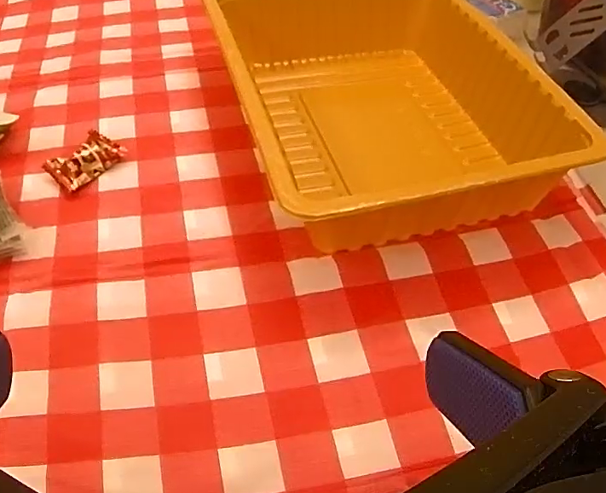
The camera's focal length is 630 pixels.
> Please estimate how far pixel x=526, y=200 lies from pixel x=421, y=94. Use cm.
Around 15.5 centimetres.
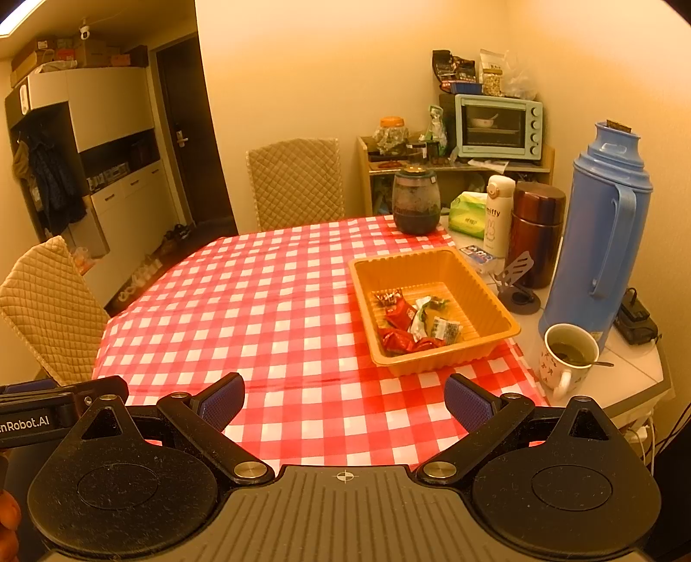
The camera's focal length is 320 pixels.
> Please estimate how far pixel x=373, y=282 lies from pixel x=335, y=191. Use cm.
Around 95.5 centimetres.
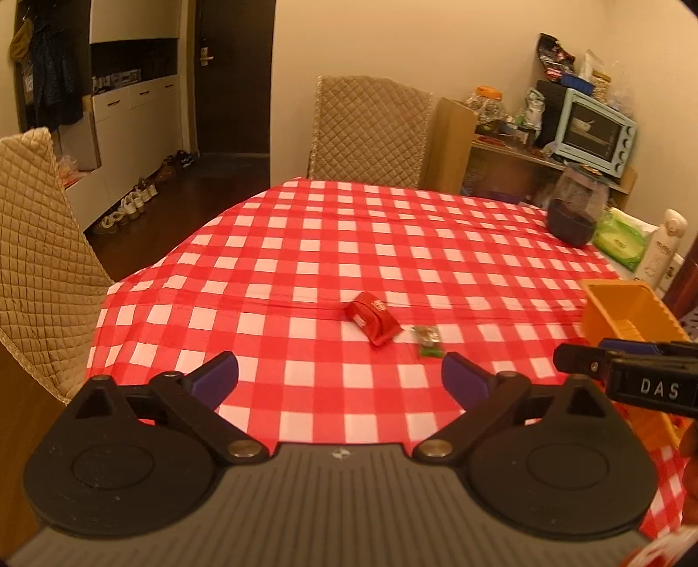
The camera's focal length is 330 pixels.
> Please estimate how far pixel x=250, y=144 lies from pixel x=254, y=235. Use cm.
Around 275.7 centimetres.
